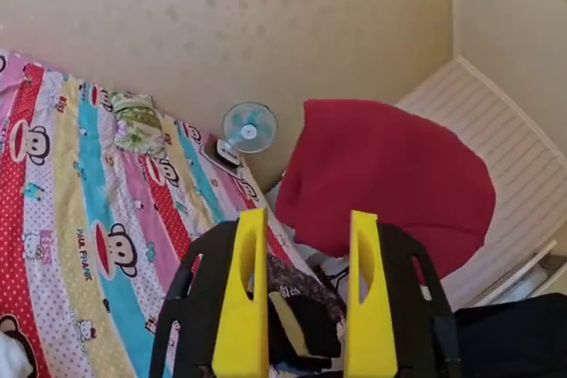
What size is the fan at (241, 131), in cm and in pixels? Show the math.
Real size ≈ 32.0 cm
Opposite edges: (222, 127), (272, 140)
Size in pixels = sqrt((272 - 222)^2 + (140 - 127)^2) = 52 px
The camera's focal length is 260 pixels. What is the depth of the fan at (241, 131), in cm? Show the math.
Distance = focal length * real size / size in pixels = 260 * 32.0 / 52 = 160.0 cm
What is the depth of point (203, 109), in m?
1.488
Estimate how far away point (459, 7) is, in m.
1.585
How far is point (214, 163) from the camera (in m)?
1.509
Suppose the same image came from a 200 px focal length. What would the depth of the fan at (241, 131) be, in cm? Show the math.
Distance = focal length * real size / size in pixels = 200 * 32.0 / 52 = 123.1 cm
